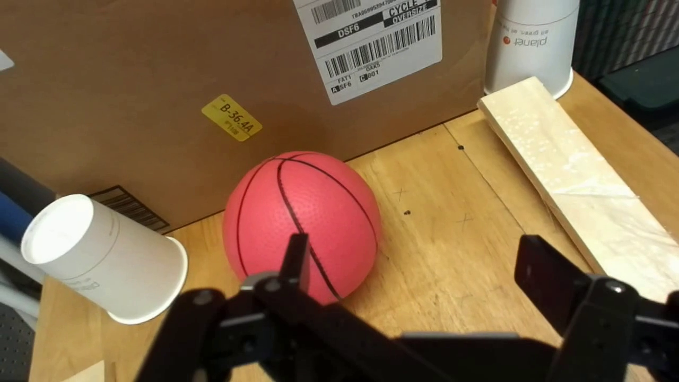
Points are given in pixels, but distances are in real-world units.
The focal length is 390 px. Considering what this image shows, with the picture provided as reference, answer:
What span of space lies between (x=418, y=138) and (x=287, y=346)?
32.5 centimetres

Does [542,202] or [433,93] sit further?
[433,93]

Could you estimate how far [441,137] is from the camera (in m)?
0.394

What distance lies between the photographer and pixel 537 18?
0.325 m

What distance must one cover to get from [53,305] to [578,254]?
0.486 metres

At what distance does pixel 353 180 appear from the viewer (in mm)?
272

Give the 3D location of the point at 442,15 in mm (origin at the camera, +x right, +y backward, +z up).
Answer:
(77, -297, 136)

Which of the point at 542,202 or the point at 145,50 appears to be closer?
the point at 145,50

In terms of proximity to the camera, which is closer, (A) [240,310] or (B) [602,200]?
(A) [240,310]

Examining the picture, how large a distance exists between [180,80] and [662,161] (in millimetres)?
385

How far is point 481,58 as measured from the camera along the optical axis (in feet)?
1.132

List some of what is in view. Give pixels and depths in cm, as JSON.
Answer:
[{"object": "ball", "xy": [324, 213], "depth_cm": 24.7}, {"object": "cup", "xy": [116, 265], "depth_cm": 31.1}, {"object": "box", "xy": [148, 101], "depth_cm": 28.3}]

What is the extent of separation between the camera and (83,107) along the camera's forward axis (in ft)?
0.896

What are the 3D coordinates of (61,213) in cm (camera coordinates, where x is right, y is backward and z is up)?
(-21.8, -30.4, -1.5)

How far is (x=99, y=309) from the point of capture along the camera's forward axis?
14.88 inches

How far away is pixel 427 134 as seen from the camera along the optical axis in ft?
1.311

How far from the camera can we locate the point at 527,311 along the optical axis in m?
0.285

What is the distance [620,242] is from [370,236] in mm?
178
